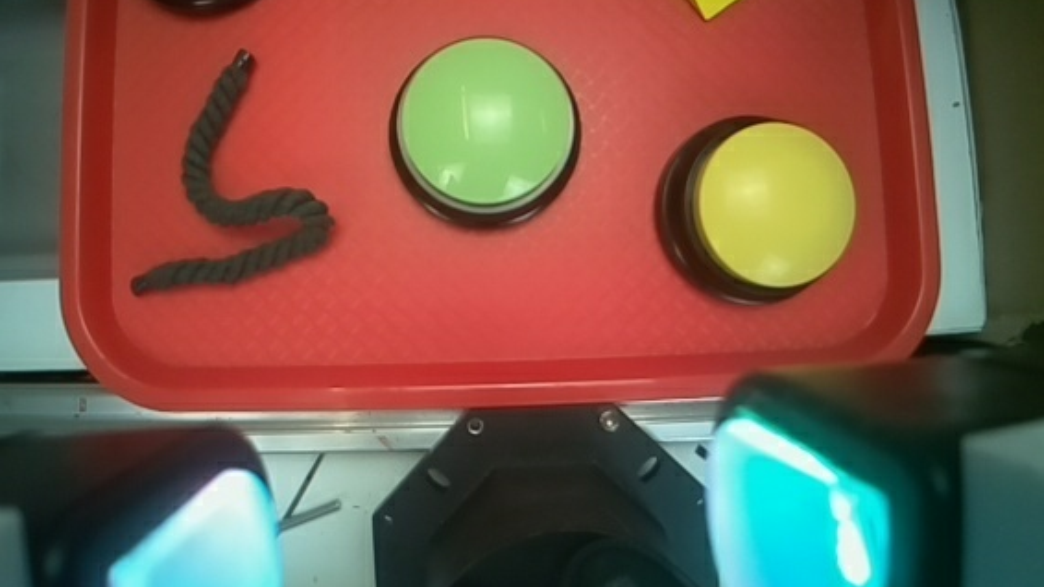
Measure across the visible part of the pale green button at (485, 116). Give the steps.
Real span ≈ 8.5 cm
Opposite edges: (485, 39), (485, 226)
Span in pixels = 226 - 39 = 187 px
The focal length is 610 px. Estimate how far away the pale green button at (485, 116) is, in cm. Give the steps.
Distance from the camera = focal length × real span / span in pixels = 610 × 8.5 / 187 = 27.7 cm
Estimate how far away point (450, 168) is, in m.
0.273
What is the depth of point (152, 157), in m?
0.297
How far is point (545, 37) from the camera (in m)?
0.303
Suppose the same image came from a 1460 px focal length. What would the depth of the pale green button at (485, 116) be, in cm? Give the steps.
Distance from the camera = focal length × real span / span in pixels = 1460 × 8.5 / 187 = 66.4 cm
